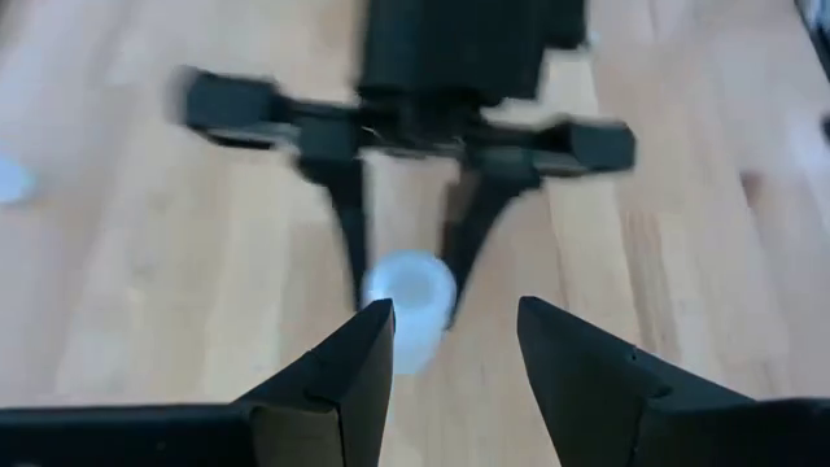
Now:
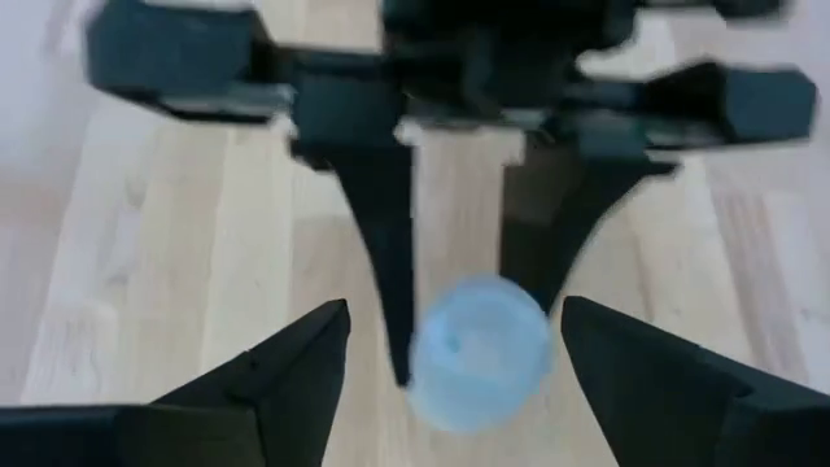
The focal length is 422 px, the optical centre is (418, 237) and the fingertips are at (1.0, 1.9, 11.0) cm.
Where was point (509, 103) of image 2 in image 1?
[433, 139]
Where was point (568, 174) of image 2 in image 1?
[478, 187]
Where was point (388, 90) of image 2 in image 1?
[351, 126]
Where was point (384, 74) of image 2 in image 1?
[349, 117]
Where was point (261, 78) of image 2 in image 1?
[275, 119]
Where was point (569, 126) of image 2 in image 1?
[478, 155]
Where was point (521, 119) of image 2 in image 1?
[449, 151]
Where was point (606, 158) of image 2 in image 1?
[499, 176]
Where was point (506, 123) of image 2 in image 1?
[441, 154]
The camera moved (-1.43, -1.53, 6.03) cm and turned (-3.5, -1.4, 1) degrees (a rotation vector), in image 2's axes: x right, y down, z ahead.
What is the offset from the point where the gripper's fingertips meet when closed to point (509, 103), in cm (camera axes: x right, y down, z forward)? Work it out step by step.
Same point in image 1: (433, 139)
Lens distortion: small
Without the rotation = (433, 139) rotated by (3.5, 1.4, -1) degrees = (442, 111)
Parallax in x = 442 - 509 = -67 px
Pixels from centre = 442 - 418 = 24 px
Depth = (focal length * move right - pixels from centre * move ahead) / parallax = (422 * (-1.43) - 24 * 6.03) / (-67) = (-603.46 - 144.72) / (-67) = -748.18 / (-67) = 11.2 cm
Right of the camera = (x - centre x) * depth / focal length = (509 - 418) * 11.2 / 422 = 2.4 cm
Down from the camera = (y - centre y) * depth / focal length = (103 - 237) * 11.2 / 422 = -3.6 cm
From the fingertips = (right, down, depth) - fingertips = (2.4, -3.6, 11.2) - (1.0, 1.9, 11.0) = (1.4, -5.5, 0.2) cm
Would the fingertips close on that exact spot? no
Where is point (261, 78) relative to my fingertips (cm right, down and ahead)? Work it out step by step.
Same point in image 1: (275, 119)
Lens distortion: small
Without the rotation = (275, 119) rotated by (3.5, 1.4, -1) degrees = (282, 94)
Parallax in x = 282 - 261 = 21 px
Pixels from centre = 282 - 418 = -136 px
Depth = (focal length * move right - pixels from centre * move ahead) / parallax = (422 * (-1.43) - (-136) * 6.03) / 21 = (-603.46 - (-820.08)) / 21 = 216.62 / 21 = 10.3 cm
Right of the camera = (x - centre x) * depth / focal length = (261 - 418) * 10.3 / 422 = -3.8 cm
Down from the camera = (y - centre y) * depth / focal length = (78 - 237) * 10.3 / 422 = -3.9 cm
From the fingertips = (right, down, depth) - fingertips = (-3.8, -3.9, 10.3) - (1.0, 1.9, 11.0) = (-4.8, -5.8, -0.7) cm
Would the fingertips close on that exact spot? no
